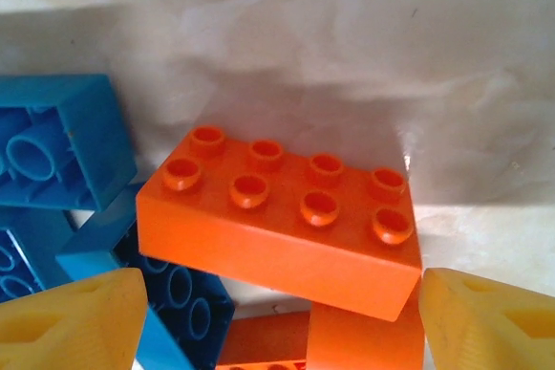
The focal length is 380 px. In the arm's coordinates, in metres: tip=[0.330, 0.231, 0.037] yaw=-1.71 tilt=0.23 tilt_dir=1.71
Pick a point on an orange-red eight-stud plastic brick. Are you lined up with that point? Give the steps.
Orange-red eight-stud plastic brick: at (281, 227)
Where the gripper would land: (283, 286)
Gap right in the picture ≈ 0.000 m
Gap up in the picture ≈ 0.022 m
Picture right, in the arm's axes = (cos(yaw), sin(yaw)) = (cos(-1.71), sin(-1.71)) = (-0.139, -0.990)
Picture up, in the arm's axes = (-sin(yaw), cos(yaw)) = (0.990, -0.139)
Move = gap right · picture right + gap up · picture up = 0.000 · (-0.139, -0.990) + 0.022 · (0.990, -0.139) = (0.022, -0.003) m
New position = tip + move = (0.330, 0.231) + (0.022, -0.003) = (0.352, 0.228) m
Distance to move = √(0.022² + (-0.003)²) = 0.022 m
Lined up (within 0.02 m)? 0.022 ≥ 0.02, so no
